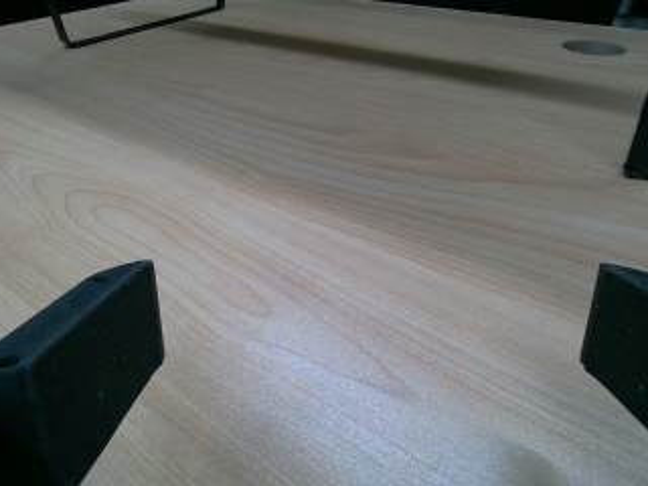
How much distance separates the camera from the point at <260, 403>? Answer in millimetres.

About 158 mm.

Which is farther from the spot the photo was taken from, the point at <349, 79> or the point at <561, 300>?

The point at <349, 79>.

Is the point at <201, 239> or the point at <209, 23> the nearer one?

The point at <201, 239>.

